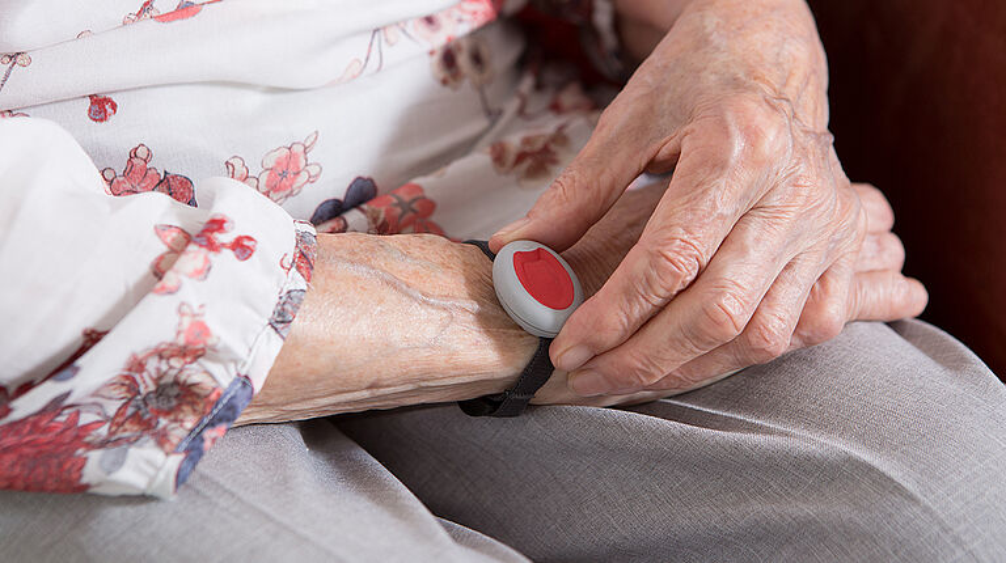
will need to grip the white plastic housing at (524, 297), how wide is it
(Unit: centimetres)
3.4 cm

